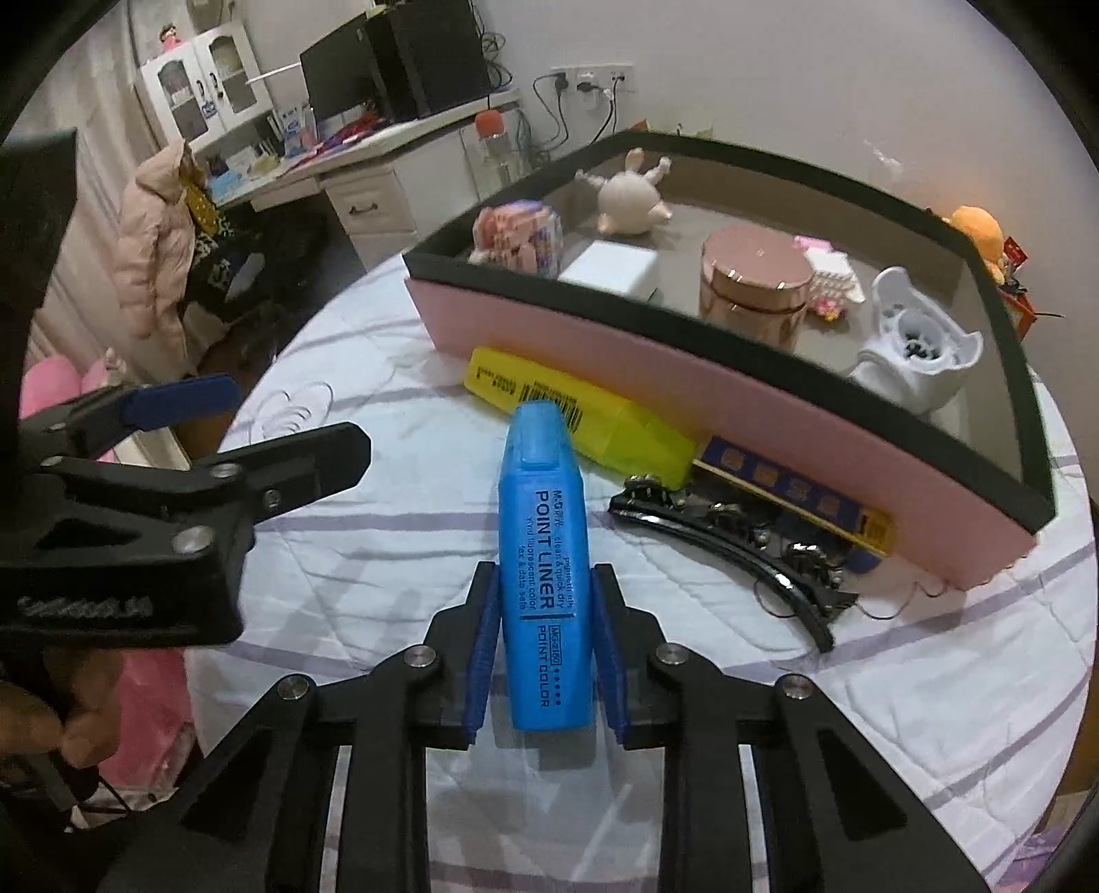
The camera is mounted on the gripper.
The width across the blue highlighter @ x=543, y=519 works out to 1 in.
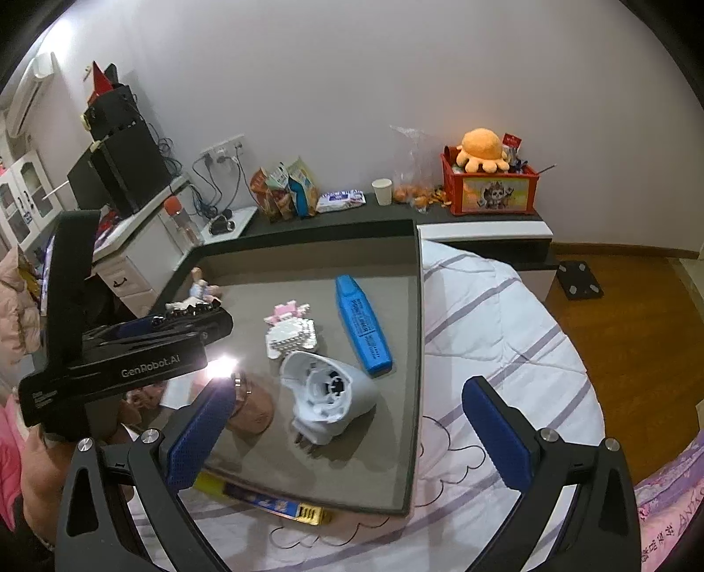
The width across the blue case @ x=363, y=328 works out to 1 in.
